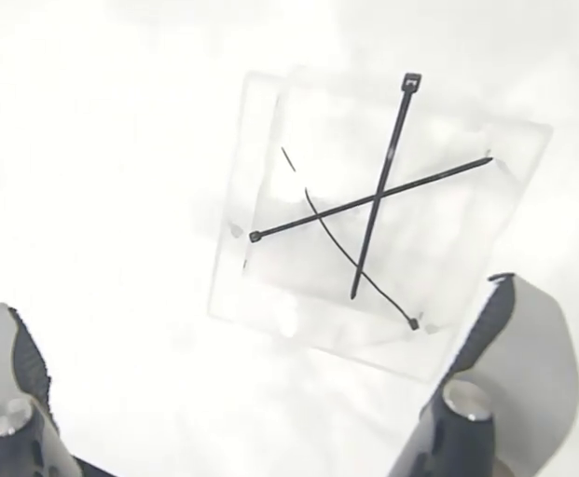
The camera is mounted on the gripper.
Estimate the real-world distance between pixel x=460, y=54 and pixel x=392, y=197. (Unit: mm) A rough figure will do. -> approximately 54 millimeters
Which one is less deep in the scene, pixel x=322, y=412 or pixel x=460, y=54? -> pixel x=460, y=54
what depth is pixel x=392, y=197 at
(Unit: mm) A rough figure will do. -> approximately 182 millimeters
Depth of pixel x=491, y=27 from the viewer in mm? A rough figure will do. -> approximately 162 millimeters
